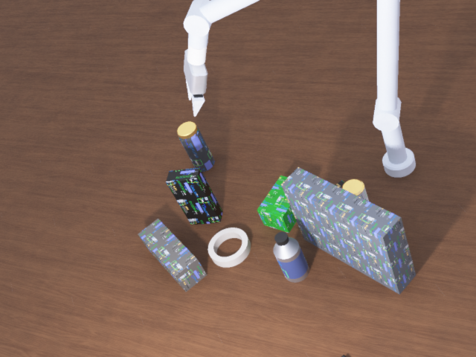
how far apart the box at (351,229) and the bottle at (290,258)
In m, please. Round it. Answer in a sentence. It comes to 0.2 metres.
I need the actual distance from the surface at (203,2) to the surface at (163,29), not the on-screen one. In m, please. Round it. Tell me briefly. Approximately 1.0 metres.
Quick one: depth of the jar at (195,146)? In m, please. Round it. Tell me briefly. 1.9 metres or so.
